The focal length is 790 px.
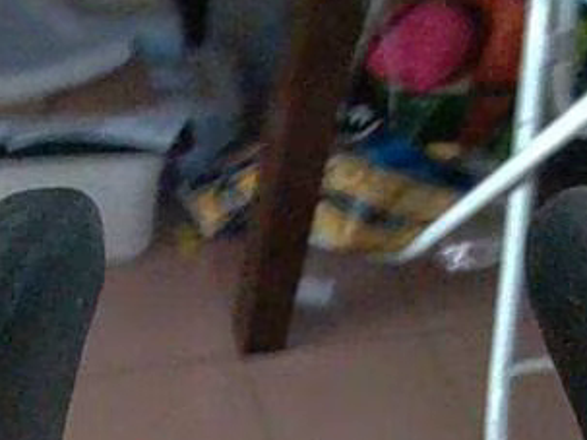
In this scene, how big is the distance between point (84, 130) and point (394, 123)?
407mm

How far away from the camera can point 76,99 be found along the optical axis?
37.26 inches

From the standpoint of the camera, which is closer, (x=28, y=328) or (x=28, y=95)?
(x=28, y=328)

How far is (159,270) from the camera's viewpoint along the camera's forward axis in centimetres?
110.1

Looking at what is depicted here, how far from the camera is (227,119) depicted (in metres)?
1.019

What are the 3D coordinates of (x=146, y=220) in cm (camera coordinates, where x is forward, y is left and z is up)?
(105.5, 19.8, 0.0)

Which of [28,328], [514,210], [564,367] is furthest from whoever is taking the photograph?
[514,210]

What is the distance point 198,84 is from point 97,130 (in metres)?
0.153

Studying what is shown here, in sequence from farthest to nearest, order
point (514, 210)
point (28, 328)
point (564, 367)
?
1. point (514, 210)
2. point (564, 367)
3. point (28, 328)

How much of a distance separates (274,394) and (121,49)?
476mm

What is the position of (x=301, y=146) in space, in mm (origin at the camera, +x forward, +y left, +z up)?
(804, -7, 75)

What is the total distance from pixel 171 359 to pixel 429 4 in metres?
0.602

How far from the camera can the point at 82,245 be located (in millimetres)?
93

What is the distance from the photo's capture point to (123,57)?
1003 mm

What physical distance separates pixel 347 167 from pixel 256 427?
339 mm

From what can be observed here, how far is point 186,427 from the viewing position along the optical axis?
93.5 centimetres

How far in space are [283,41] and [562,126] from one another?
266mm

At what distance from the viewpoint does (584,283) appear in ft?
0.288

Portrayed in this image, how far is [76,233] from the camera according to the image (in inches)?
3.60

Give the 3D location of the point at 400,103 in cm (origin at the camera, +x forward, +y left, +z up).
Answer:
(111.7, -15.0, 16.4)

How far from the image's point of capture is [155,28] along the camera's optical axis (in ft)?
3.483

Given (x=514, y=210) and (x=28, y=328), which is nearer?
(x=28, y=328)
